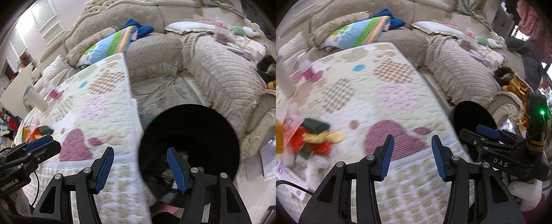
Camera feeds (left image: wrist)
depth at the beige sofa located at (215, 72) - 480 mm.
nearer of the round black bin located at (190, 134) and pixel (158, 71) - The round black bin located at (190, 134).
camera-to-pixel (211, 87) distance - 586 mm.
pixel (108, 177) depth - 152 mm.
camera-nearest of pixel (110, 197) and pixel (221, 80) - Pixel (110, 197).
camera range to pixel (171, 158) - 96 mm.
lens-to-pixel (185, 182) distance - 61 mm.
